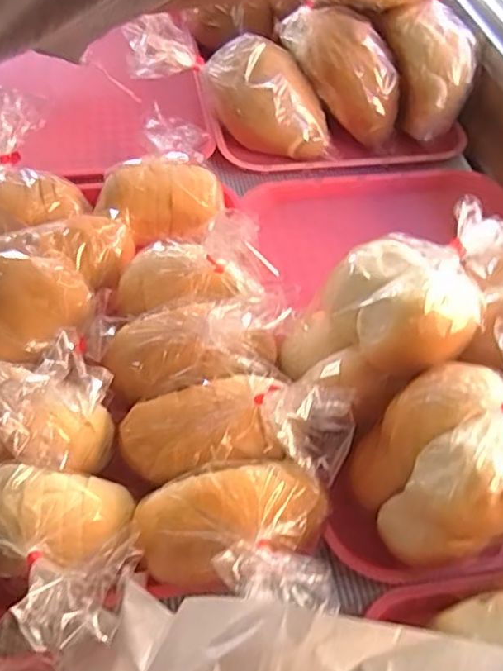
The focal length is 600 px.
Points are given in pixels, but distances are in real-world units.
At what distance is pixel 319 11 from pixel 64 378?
563 millimetres

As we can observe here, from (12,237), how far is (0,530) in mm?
266

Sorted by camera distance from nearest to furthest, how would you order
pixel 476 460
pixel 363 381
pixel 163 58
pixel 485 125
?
pixel 476 460 < pixel 363 381 < pixel 163 58 < pixel 485 125

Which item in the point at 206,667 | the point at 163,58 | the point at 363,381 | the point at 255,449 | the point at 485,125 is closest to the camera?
the point at 206,667

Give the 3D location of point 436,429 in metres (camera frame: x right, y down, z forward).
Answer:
(0.113, 0.057, 0.382)

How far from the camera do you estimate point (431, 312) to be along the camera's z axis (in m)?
0.400

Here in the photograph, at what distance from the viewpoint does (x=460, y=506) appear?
36.6cm

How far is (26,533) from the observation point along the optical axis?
1.159 ft

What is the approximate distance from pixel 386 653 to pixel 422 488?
104 mm

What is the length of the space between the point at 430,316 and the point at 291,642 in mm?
214

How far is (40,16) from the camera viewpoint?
0.176m

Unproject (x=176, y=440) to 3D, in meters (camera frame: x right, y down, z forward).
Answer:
(-0.053, 0.072, 0.416)

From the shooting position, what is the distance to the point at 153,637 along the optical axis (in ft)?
1.122

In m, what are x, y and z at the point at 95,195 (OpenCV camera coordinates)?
(-0.168, -0.151, 0.624)

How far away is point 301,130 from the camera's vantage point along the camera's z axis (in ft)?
2.223

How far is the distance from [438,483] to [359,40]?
51.8 cm

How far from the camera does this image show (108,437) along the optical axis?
440 millimetres

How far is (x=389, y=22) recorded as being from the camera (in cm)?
71.4

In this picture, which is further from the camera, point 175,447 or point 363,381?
point 363,381

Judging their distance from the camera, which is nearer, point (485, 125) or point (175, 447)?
point (175, 447)

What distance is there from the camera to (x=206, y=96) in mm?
698

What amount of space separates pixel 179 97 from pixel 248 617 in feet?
1.958

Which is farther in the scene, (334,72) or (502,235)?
(334,72)
